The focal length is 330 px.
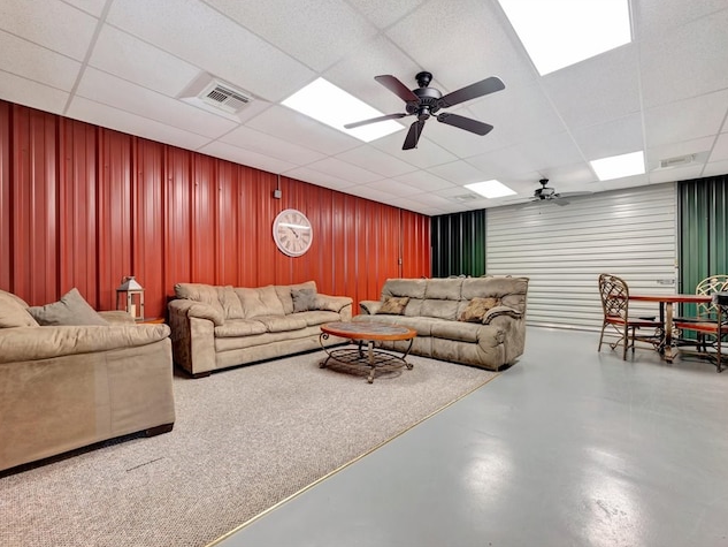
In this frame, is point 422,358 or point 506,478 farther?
point 422,358

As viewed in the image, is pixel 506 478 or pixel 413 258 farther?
pixel 413 258

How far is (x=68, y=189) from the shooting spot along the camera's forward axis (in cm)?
345

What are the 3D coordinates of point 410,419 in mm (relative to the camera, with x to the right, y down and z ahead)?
(349, 1106, 2472)

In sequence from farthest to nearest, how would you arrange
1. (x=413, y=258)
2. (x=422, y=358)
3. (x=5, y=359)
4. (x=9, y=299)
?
1. (x=413, y=258)
2. (x=422, y=358)
3. (x=9, y=299)
4. (x=5, y=359)

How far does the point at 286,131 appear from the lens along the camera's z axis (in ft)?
12.3

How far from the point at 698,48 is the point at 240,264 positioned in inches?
205

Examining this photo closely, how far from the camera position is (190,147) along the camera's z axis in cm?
429

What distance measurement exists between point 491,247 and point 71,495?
8.09 meters

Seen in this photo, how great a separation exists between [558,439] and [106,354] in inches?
118

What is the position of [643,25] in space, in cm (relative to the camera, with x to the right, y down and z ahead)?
(184, -163, 214)

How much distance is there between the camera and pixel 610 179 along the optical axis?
18.2 ft

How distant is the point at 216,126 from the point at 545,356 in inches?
200

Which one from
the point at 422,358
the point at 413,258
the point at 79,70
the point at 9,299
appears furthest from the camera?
the point at 413,258

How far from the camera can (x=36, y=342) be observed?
1827mm

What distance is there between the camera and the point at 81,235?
3.52 meters

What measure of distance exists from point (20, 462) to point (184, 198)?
3310 mm

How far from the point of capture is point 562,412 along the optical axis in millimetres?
2593

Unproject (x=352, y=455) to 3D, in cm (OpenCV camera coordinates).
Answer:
(-7, 110, 198)

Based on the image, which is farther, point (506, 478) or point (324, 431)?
point (324, 431)

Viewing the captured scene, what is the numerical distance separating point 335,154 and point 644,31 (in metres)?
3.22

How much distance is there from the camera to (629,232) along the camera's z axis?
620cm

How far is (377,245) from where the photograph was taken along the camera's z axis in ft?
24.0
